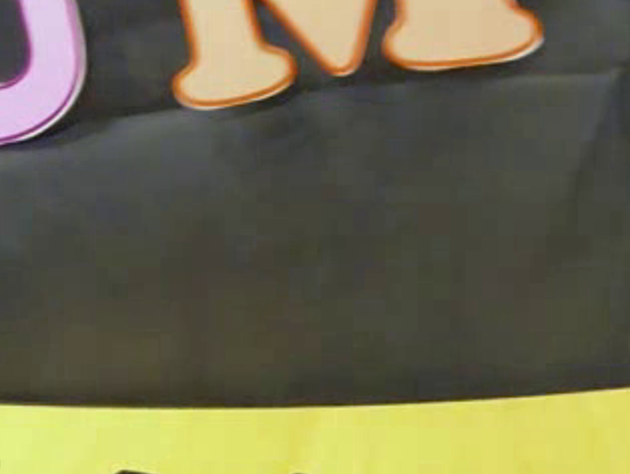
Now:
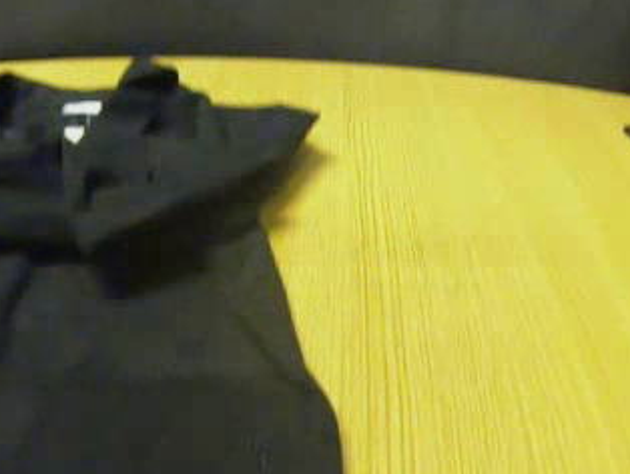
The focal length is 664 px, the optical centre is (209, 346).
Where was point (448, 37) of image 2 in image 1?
[624, 336]
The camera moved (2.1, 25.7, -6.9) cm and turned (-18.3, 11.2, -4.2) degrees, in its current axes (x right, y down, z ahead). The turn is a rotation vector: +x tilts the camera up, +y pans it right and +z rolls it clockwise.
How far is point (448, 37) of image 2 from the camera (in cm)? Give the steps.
Match in image 1: (624, 336)
Lens distortion: too large to triangulate
Depth ≈ 72.5 cm
